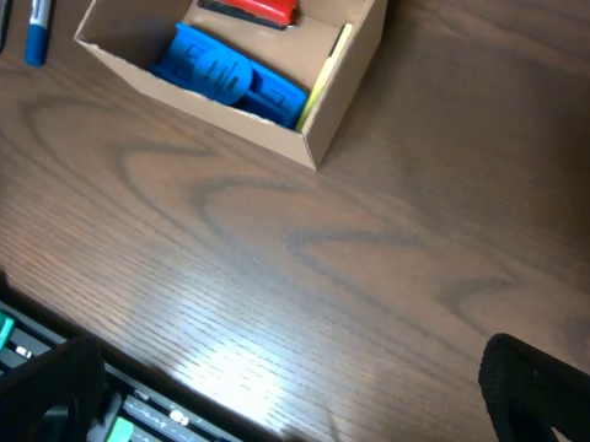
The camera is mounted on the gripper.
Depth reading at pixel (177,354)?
Roughly 0.352 m from the viewpoint.

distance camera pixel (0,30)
The camera is 0.403 m from pixel (0,30).

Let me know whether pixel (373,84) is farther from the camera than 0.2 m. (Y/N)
Y.

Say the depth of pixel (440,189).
Its depth is about 0.338 m.

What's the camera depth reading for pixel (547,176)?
0.328 m or so.

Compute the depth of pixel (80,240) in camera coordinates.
Around 0.376 m.

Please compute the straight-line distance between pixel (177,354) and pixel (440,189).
They're about 0.270 m apart.

